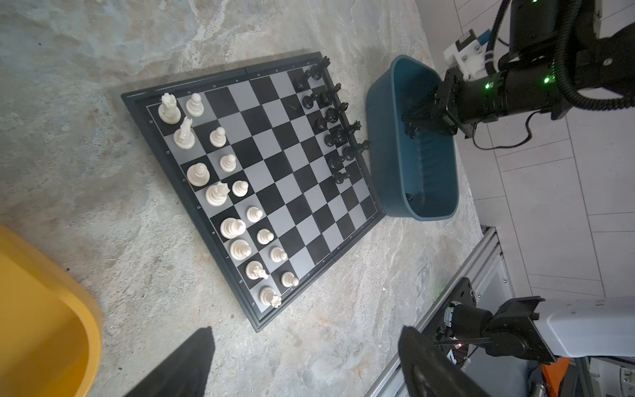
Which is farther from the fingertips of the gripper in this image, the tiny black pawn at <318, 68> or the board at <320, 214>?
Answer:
The tiny black pawn.
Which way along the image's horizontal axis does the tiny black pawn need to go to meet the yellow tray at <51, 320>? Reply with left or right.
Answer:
Left.
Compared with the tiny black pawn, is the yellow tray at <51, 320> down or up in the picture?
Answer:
Down.
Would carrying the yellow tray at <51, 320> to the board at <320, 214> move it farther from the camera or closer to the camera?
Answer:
Farther.
